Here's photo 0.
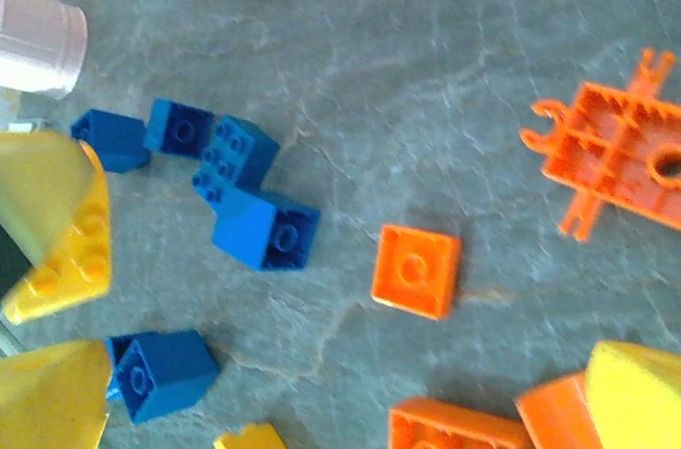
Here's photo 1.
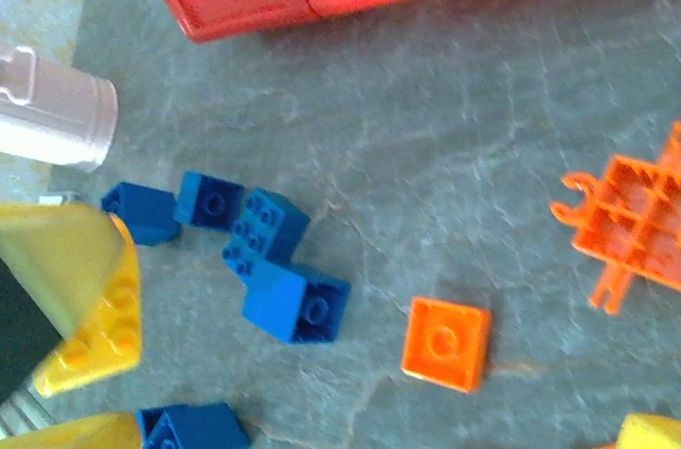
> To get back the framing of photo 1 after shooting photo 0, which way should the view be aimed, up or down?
up
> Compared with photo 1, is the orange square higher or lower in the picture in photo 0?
higher
